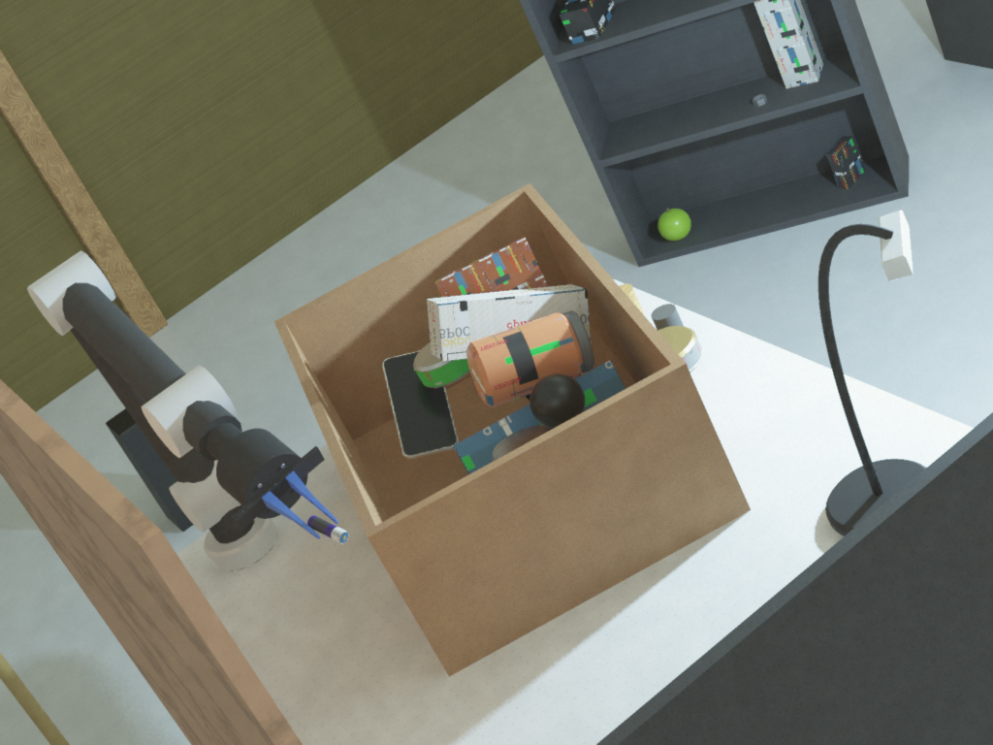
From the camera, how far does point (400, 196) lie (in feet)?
16.658

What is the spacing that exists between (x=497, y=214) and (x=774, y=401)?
49.4 centimetres

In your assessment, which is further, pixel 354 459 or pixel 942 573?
pixel 354 459

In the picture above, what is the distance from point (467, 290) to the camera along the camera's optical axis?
2.438 metres

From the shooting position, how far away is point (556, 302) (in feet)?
7.778

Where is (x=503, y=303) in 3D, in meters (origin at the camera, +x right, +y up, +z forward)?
(0.009, 0.086, 2.355)

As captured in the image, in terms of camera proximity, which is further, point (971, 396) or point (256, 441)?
point (971, 396)

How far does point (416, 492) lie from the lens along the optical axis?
2519mm

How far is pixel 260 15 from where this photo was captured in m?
4.965

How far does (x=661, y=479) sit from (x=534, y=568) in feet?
0.579

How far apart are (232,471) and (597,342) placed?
69.6 cm

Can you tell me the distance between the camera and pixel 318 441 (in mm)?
4216

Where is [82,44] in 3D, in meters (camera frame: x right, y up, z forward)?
(-1.035, 0.821, 4.740)

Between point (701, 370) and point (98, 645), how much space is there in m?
1.893

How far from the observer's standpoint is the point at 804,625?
1.894m

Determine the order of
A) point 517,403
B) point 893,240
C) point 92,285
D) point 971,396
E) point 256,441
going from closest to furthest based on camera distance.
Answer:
point 893,240 → point 256,441 → point 92,285 → point 517,403 → point 971,396

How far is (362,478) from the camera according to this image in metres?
2.363

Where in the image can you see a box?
(496,314)
